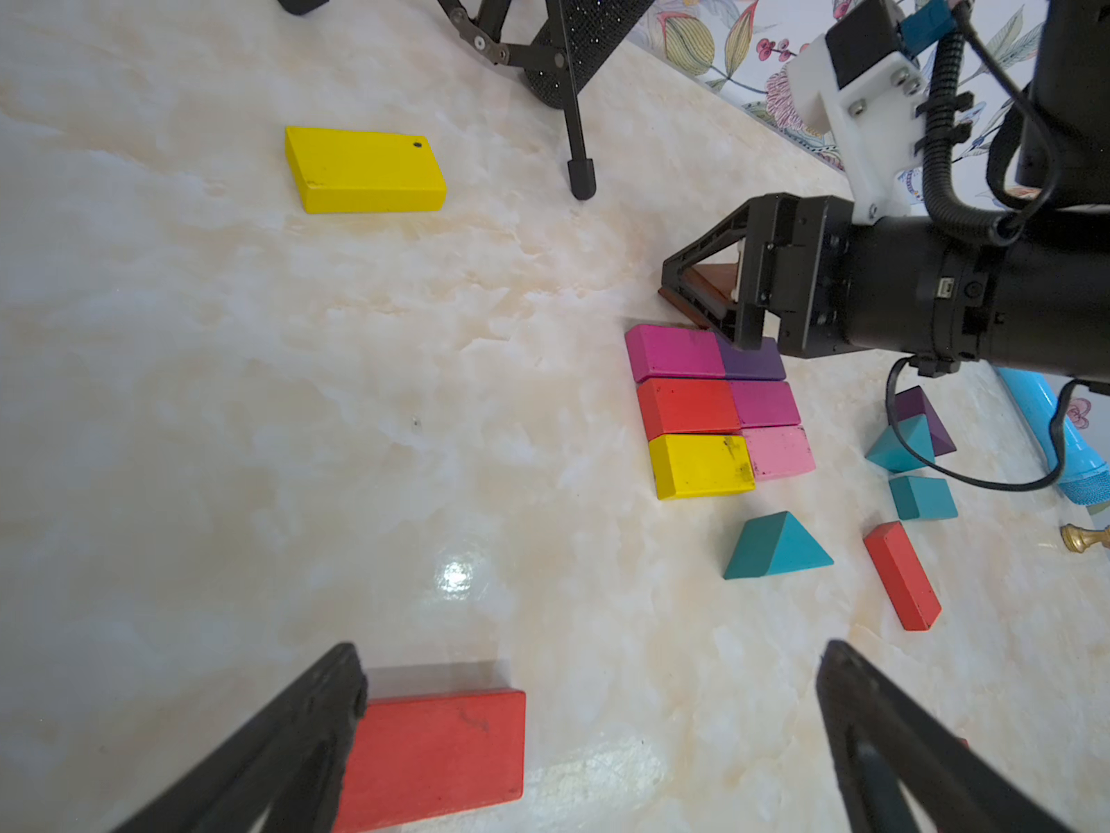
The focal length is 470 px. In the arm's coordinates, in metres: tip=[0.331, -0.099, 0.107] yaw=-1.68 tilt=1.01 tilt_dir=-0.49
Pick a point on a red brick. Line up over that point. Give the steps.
Red brick: at (438, 751)
Going straight down, the gripper lands at: (458, 658)
Offset right in the image ≈ -0.006 m
Offset up in the image ≈ -0.025 m
Image right, in the arm's axes = (cos(yaw), sin(yaw)) = (cos(-1.68), sin(-1.68)) = (-0.109, -0.994)
Image up, in the arm's axes = (-sin(yaw), cos(yaw)) = (0.994, -0.109)
Move = offset right × image right + offset up × image up = -0.006 × (-0.109, -0.994) + (-0.025) × (0.994, -0.109) = (-0.024, 0.009) m
Goal = tip + move = (0.331, -0.099) + (-0.024, 0.009) = (0.307, -0.090) m
Length of the move = √((-0.024)² + 0.009²) = 0.026 m
Already lined up (within 0.02 m)? 0.026 ≥ 0.02, so no
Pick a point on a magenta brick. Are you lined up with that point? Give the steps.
Magenta brick: at (674, 352)
Going straight down, the gripper lands at: (458, 658)
Offset right in the image ≈ 0.102 m
Offset up in the image ≈ 0.144 m
Image right, in the arm's axes = (cos(yaw), sin(yaw)) = (cos(-1.68), sin(-1.68)) = (-0.109, -0.994)
Image up, in the arm's axes = (-sin(yaw), cos(yaw)) = (0.994, -0.109)
Move = offset right × image right + offset up × image up = 0.102 × (-0.109, -0.994) + 0.144 × (0.994, -0.109) = (0.132, -0.117) m
Goal = tip + move = (0.331, -0.099) + (0.132, -0.117) = (0.463, -0.216) m
Length of the move = √(0.132² + (-0.117)²) = 0.176 m
Lined up (within 0.02 m)? 0.176 ≥ 0.02, so no
